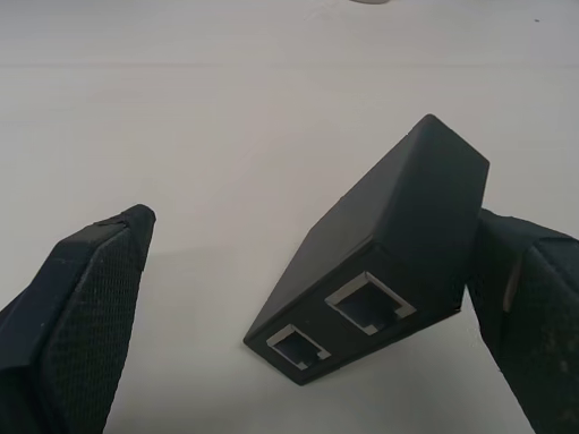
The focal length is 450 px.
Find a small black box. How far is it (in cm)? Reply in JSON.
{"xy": [374, 274], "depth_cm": 7.8}
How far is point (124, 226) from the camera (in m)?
0.087
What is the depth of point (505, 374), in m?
0.079
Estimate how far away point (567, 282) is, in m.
0.064
